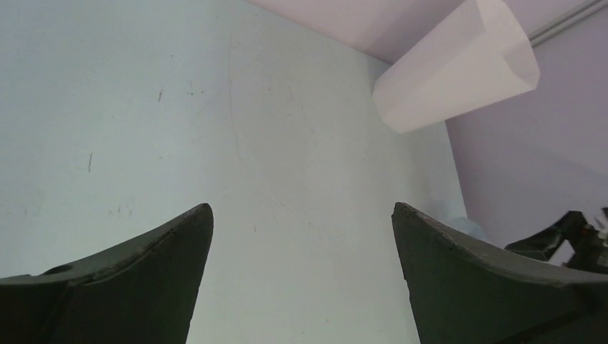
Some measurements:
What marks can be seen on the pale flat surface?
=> It has a few short dark marks and some faint scratches or smudges.
Check which of the surface at (170,327) and the surface at (255,48) is farther from the camera.
=> surface at (255,48)
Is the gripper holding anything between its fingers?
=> No, it's empty.
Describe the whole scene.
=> Two dark gripper fingers reach in from the bottom corners over a mostly bare, pale surface with a few small marks. A white, rounded object that looks like a roll or cylinder is at the upper right. Part of a dark object shows at the right edge, against a greyish-purple background.
What's the distance from my viewpoint to the surface at (187,234), in inches? Number only.
=> 4.6
